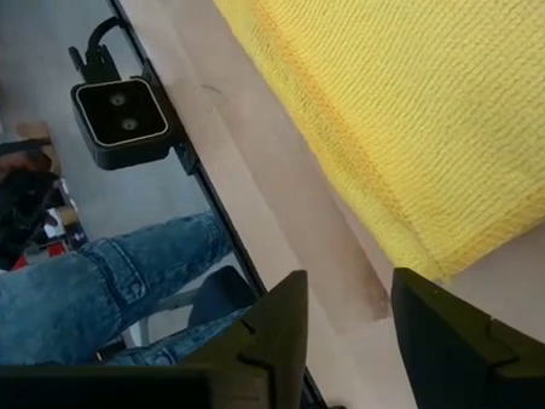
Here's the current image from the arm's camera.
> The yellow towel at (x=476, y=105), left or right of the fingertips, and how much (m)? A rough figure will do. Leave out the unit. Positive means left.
-0.03
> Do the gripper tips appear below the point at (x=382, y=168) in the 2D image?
yes
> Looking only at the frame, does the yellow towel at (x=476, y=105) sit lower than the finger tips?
no
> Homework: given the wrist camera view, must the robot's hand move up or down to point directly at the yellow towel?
up
